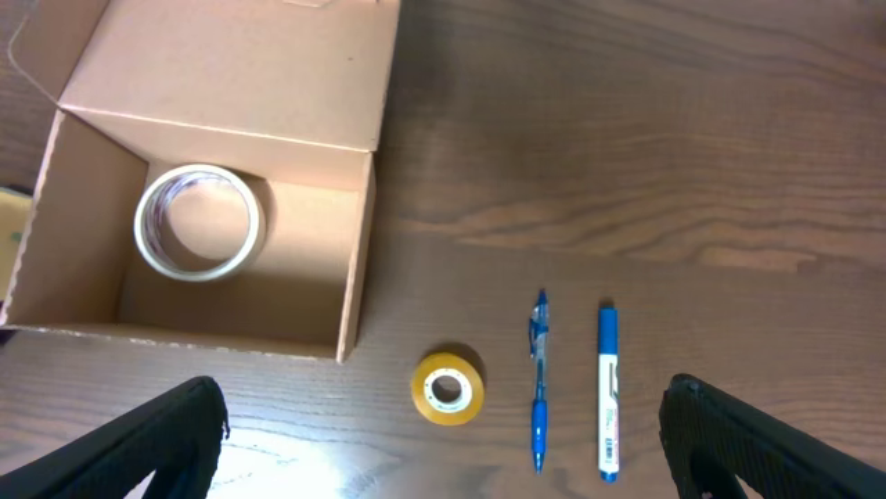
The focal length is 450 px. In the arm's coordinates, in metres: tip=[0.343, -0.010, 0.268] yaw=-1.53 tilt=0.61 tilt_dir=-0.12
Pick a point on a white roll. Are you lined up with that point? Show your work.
White roll: at (198, 221)
Going straight down, the gripper lands at: (401, 346)
Error right in the picture ≈ -0.166 m
Error up in the picture ≈ 0.098 m
Picture right, in the arm's axes = (cos(yaw), sin(yaw)) = (cos(-1.53), sin(-1.53)) = (0.041, -0.999)
Picture up, in the arm's axes = (-sin(yaw), cos(yaw)) = (0.999, 0.041)
Move = error right · picture right + error up · picture up = -0.166 · (0.041, -0.999) + 0.098 · (0.999, 0.041) = (0.091, 0.170) m
Goal = tip + move = (0.343, -0.010) + (0.091, 0.170) = (0.434, 0.160) m
Distance to move = √(0.091² + 0.170²) = 0.193 m
Lined up (within 0.02 m)? 0.193 ≥ 0.02, so no
